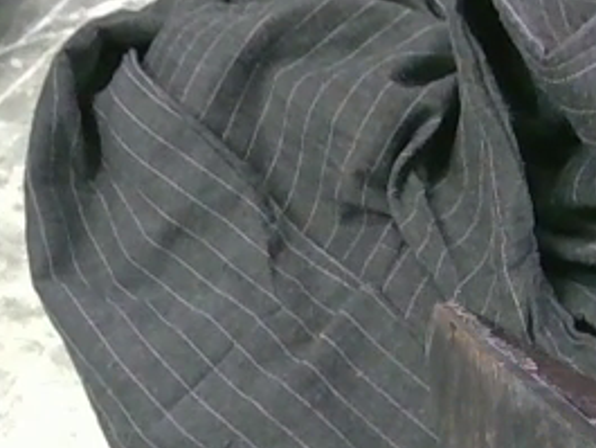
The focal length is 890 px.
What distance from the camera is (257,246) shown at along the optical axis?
340mm

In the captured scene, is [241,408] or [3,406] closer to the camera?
[241,408]

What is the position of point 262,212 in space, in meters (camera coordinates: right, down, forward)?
(-0.015, -0.004, 0.345)

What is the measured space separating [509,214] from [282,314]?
96 mm

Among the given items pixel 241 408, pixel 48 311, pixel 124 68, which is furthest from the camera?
pixel 124 68

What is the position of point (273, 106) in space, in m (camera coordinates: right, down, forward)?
(-0.011, -0.047, 0.356)

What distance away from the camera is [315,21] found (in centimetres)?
34.9

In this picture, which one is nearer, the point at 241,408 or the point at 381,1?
the point at 241,408

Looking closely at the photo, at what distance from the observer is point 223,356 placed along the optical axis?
0.32 metres

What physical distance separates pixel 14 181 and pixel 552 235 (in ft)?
0.85

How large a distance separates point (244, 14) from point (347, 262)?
107mm

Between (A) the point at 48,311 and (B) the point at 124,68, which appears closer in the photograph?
(A) the point at 48,311

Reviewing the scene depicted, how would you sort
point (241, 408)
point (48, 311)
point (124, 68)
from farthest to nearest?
1. point (124, 68)
2. point (48, 311)
3. point (241, 408)

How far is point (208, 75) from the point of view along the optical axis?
351mm

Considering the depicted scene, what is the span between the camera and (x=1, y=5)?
483mm

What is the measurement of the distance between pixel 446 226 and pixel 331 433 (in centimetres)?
8.1

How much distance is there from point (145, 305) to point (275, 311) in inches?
2.09

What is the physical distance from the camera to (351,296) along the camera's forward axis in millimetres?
327

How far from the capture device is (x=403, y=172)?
326 mm

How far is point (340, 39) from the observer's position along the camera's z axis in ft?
1.15

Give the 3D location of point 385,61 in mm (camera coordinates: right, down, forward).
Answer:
(31, -60, 331)

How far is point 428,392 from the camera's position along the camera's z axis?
0.31m

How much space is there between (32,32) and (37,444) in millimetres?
225
